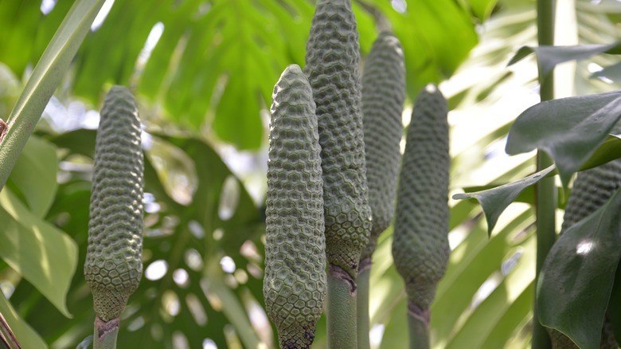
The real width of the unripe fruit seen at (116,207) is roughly 0.05 meters.
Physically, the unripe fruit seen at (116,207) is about 0.23 meters in length.
